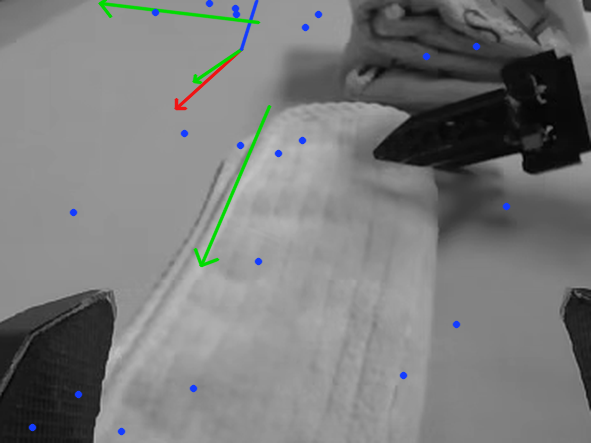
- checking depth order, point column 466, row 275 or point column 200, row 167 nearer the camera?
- Point column 466, row 275
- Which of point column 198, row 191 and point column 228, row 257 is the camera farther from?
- Point column 198, row 191
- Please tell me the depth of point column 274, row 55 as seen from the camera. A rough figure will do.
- 58 cm
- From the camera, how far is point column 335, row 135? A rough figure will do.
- 43 cm
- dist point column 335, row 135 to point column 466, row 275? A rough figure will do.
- 15 cm
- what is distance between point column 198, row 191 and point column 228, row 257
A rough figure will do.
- 8 cm
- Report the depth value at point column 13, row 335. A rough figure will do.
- 7 cm
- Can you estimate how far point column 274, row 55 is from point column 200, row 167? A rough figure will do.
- 22 cm
